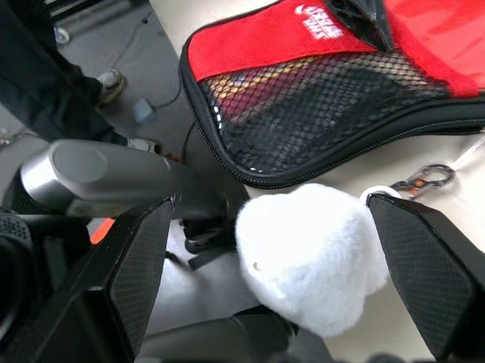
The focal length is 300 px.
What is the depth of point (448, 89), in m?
0.153
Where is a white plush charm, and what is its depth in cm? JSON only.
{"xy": [311, 249], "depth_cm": 10.6}
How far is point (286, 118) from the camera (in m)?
0.159
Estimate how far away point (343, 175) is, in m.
0.158
